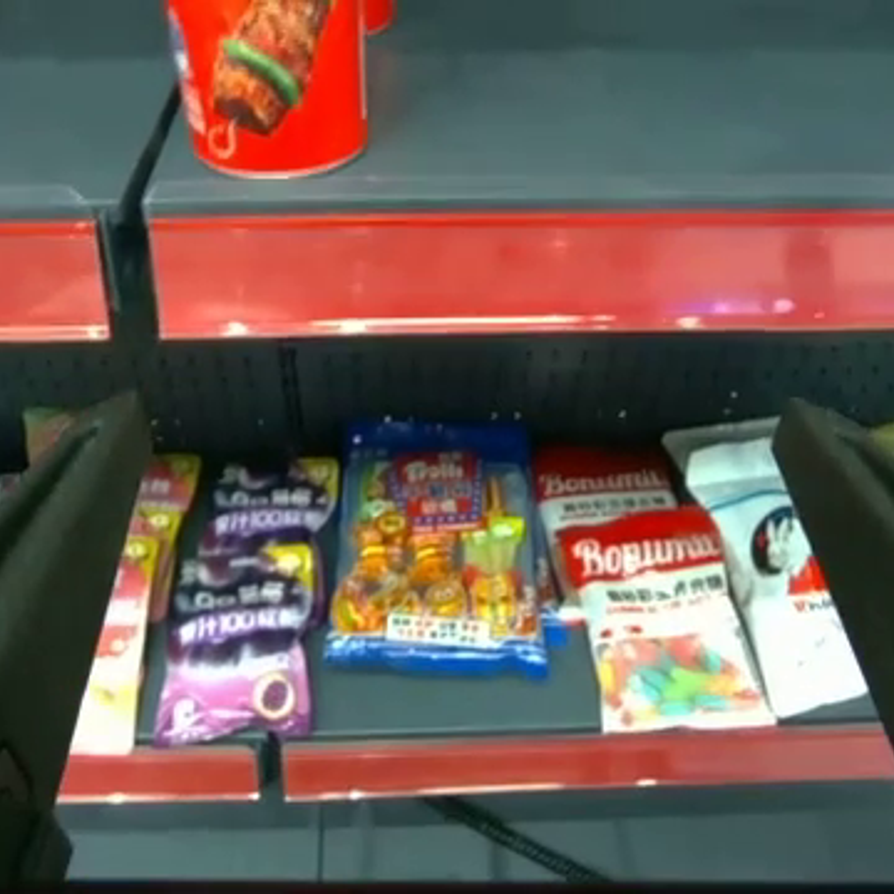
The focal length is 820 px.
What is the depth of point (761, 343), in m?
0.702
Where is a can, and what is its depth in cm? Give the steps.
Location: (266, 50)
Opposite edges: (182, 89), (363, 89)
Apparent span = 363 - 182 = 181 px
Physical span ≈ 6.2 cm
Distance = focal length · physical span / apparent span = 820 · 6.2 / 181 = 28.1 cm
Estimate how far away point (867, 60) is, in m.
0.370
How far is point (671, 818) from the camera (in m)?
0.921
